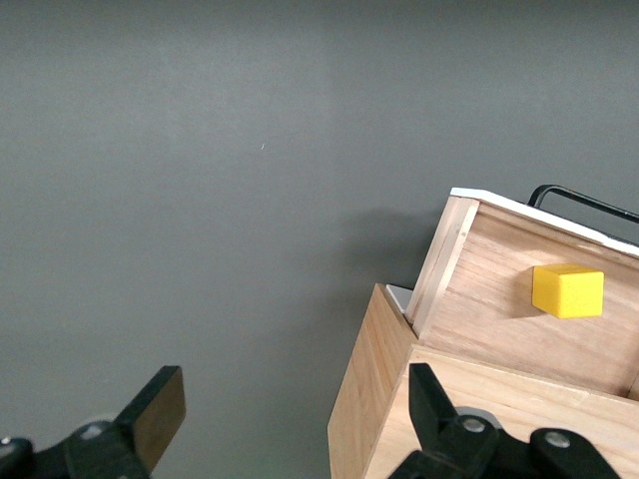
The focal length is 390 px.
depth of the yellow block:
40.4 cm
sideways offset of the yellow block from fingertips:
right: 26.7 cm
